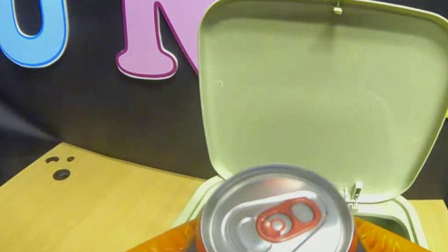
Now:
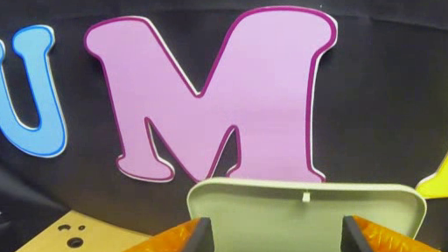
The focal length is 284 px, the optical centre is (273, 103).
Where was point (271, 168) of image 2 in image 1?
hidden
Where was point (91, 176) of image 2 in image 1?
[86, 88]
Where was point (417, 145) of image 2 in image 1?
hidden
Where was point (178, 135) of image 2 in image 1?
[188, 18]
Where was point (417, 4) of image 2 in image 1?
out of view
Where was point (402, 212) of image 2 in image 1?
[435, 53]
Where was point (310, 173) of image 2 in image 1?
hidden
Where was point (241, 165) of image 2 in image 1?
hidden
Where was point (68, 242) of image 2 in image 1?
[54, 175]
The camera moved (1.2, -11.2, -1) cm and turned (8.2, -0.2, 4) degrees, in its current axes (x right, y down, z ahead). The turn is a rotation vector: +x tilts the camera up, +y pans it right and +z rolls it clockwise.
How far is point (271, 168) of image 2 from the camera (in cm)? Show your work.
Match in image 1: hidden, so can't triangulate
Estimated depth ≈ 38.6 cm
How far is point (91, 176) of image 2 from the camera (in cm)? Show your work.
Match in image 1: (86, 88)
Lens distortion: too large to triangulate
Estimated depth ≈ 48.0 cm
